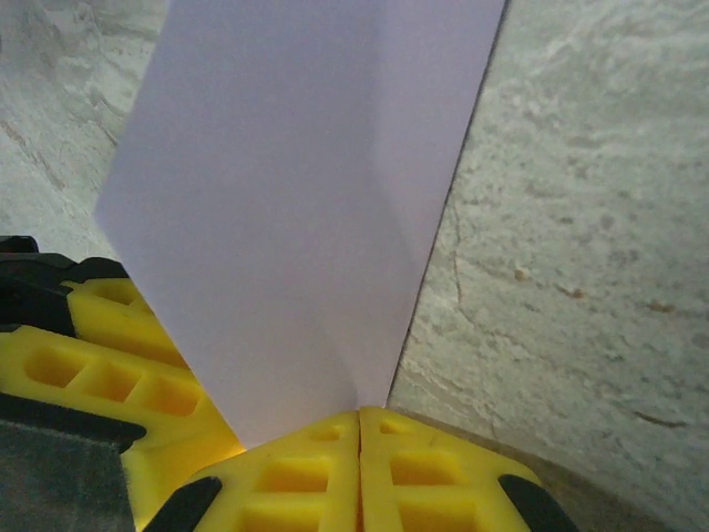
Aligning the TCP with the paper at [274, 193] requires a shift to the left.
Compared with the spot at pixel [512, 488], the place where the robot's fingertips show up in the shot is higher.
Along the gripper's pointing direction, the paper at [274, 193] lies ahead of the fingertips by 0.5 in.
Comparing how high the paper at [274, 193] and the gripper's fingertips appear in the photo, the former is higher.
